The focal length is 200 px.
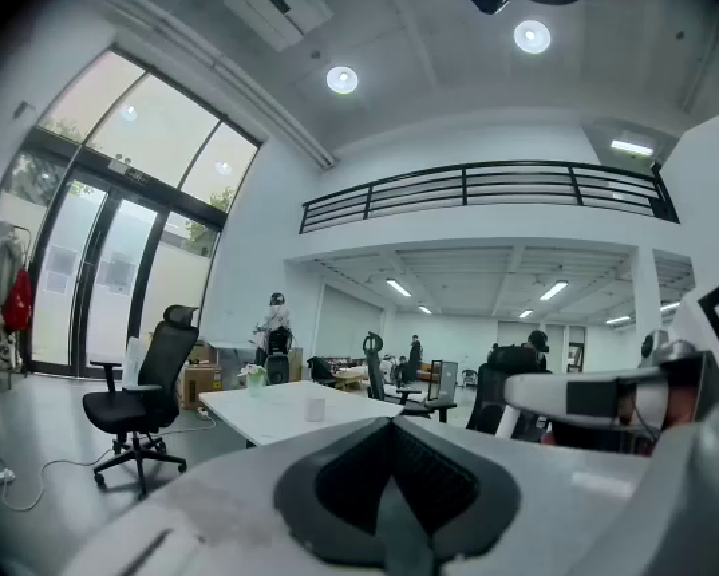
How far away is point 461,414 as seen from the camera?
3.295 metres

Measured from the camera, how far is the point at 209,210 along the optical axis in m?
2.850

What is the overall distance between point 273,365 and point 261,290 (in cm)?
157.4

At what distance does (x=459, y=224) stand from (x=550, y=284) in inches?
111.75

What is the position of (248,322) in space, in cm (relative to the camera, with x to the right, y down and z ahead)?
(-185.9, 53.0, 316.7)

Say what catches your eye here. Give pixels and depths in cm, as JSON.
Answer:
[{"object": "table", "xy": [265, 415], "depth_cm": 62.7}, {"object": "cup", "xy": [315, 407], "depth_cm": 66.0}]

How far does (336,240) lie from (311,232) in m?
0.668

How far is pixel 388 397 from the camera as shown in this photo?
1868 millimetres

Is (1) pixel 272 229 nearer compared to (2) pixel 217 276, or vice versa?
(2) pixel 217 276

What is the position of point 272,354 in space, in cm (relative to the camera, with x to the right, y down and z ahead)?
(-108.8, 79.3, 233.9)

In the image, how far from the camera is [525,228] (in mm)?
1781

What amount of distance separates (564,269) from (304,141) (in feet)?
17.735

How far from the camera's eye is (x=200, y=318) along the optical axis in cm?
274.7

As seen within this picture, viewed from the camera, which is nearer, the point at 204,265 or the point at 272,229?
the point at 204,265

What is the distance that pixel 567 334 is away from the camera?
383.1cm

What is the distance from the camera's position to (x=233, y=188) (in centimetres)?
319.0

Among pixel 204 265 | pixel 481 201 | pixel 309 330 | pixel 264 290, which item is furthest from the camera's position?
pixel 309 330

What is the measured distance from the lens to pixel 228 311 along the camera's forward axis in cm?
293.7
